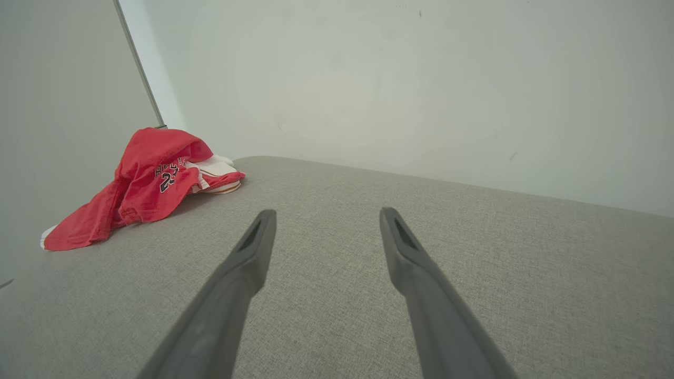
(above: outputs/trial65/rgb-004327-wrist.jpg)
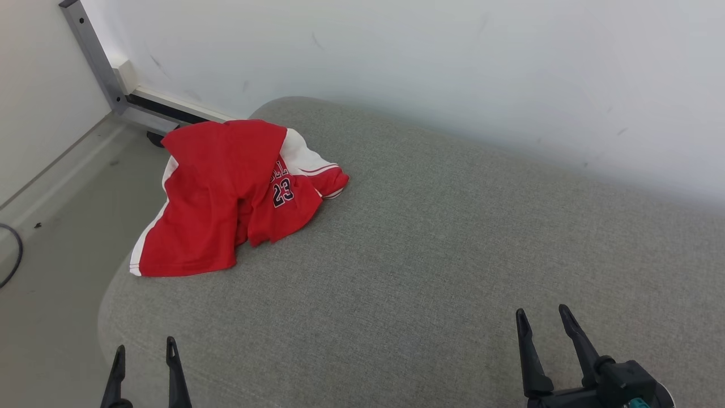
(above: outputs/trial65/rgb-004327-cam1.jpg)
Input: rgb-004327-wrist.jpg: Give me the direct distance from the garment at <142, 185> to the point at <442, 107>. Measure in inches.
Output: 21.1 in
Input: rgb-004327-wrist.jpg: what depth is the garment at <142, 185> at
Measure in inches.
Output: 14.9 in
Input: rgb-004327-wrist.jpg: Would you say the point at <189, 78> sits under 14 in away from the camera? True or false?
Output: False
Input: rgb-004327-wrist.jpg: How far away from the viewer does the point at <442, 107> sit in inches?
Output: 19.8 in
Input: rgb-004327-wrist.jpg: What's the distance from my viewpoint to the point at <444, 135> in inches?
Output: 20.5 in
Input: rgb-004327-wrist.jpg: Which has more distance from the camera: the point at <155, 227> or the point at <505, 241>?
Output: The point at <155, 227>
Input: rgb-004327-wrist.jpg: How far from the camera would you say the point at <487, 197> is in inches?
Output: 12.9 in
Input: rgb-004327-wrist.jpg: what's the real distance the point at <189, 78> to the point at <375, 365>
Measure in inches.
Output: 41.9 in
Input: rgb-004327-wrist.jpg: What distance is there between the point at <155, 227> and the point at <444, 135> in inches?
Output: 20.8 in
